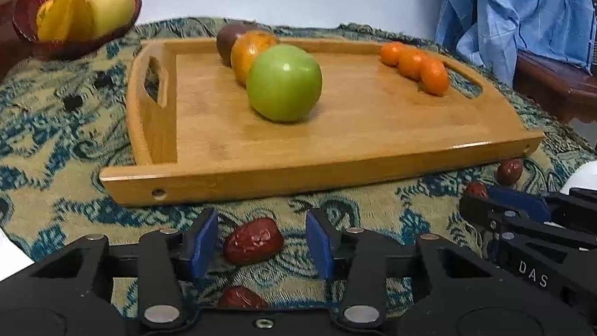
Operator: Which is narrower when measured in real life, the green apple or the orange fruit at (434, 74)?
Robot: the orange fruit
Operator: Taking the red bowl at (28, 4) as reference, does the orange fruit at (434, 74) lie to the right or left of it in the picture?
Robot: right
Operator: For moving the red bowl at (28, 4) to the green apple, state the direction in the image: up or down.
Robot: down
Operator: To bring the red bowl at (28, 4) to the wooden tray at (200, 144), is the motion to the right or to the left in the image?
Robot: right
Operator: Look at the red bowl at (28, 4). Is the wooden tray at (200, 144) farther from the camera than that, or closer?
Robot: closer
